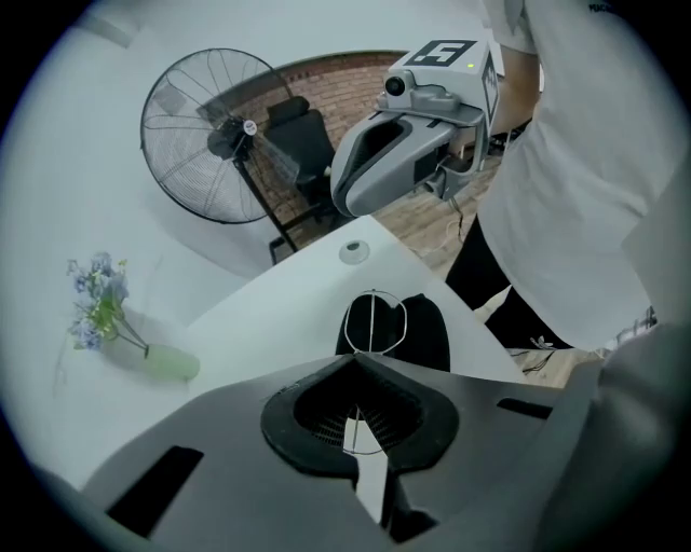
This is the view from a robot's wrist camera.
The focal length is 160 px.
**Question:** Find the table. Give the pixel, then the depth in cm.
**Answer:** (373, 276), 28 centimeters

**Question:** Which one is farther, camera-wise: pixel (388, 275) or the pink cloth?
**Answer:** no pink cloth visible

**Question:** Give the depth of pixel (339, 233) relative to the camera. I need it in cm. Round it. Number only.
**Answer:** 36

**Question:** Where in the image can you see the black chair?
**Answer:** (297, 134)

